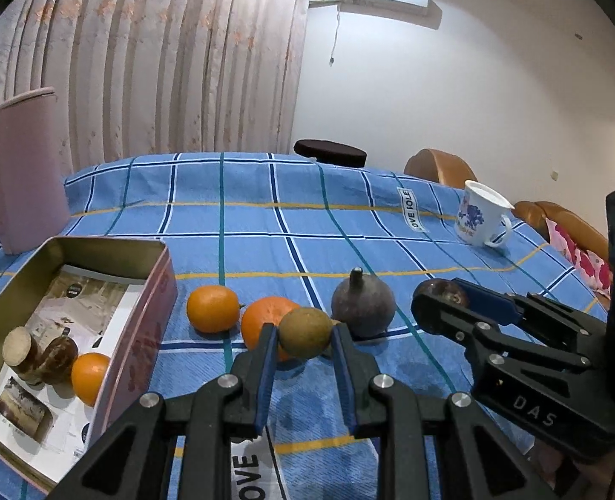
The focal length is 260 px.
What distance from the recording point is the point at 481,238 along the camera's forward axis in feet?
1.290

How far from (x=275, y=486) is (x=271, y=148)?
2377mm

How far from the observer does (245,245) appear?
0.283 metres

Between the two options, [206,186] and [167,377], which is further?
[206,186]

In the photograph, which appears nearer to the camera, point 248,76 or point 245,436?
point 245,436

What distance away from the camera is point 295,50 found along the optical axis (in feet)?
6.215

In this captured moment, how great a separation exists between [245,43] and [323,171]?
5.263 feet

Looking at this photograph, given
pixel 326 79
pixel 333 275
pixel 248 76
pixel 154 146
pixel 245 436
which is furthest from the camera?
pixel 326 79

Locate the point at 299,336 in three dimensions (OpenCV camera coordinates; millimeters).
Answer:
(-3, 39, 114)

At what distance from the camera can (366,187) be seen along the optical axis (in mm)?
415

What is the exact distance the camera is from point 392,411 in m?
0.062

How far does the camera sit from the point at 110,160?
2.723ft

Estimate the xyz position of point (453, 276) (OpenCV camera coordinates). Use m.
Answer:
(0.185, 0.031, 0.294)

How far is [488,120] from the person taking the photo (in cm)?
186.3

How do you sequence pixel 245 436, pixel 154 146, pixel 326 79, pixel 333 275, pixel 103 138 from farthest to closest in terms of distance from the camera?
pixel 326 79
pixel 154 146
pixel 103 138
pixel 333 275
pixel 245 436

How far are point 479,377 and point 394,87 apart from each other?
2.638 metres

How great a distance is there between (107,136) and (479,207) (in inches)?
49.24

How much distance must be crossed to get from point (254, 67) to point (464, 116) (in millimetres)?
1917

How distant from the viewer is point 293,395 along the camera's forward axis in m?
0.146

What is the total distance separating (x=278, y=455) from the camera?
110 mm

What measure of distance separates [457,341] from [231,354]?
142mm

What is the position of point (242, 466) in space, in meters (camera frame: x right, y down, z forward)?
(-0.034, 0.113, 0.099)

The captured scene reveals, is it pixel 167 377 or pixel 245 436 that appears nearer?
pixel 245 436
